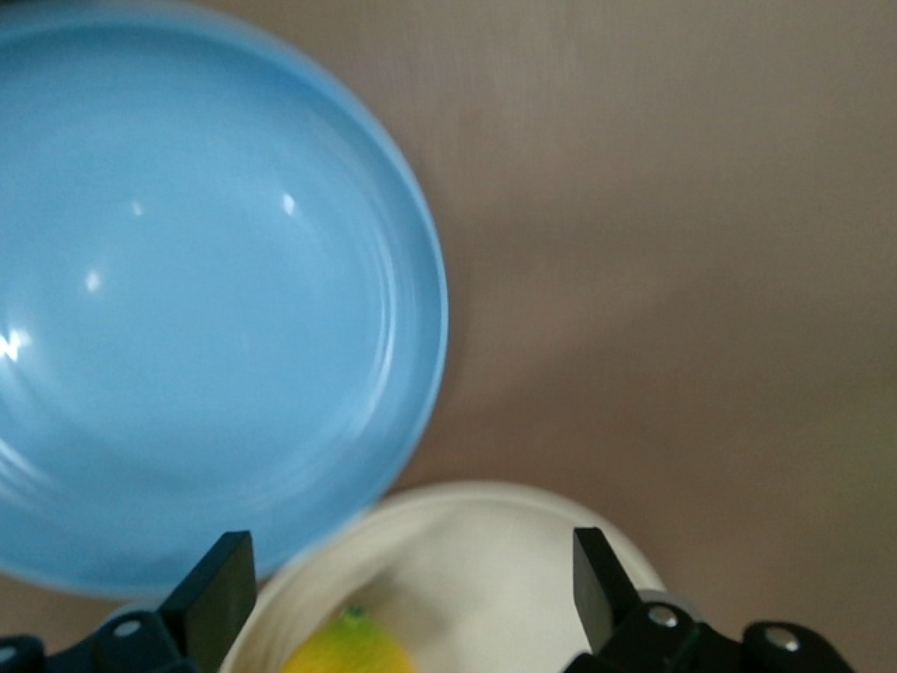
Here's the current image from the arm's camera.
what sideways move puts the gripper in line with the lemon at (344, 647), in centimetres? Around 2.9 centimetres to the left.
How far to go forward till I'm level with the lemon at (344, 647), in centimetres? Something like 3.1 centimetres.
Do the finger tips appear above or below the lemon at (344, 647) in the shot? The finger tips appear above the lemon at (344, 647) in the shot.
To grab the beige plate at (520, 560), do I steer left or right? Right!
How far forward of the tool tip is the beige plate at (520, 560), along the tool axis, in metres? Around 0.066 metres to go.
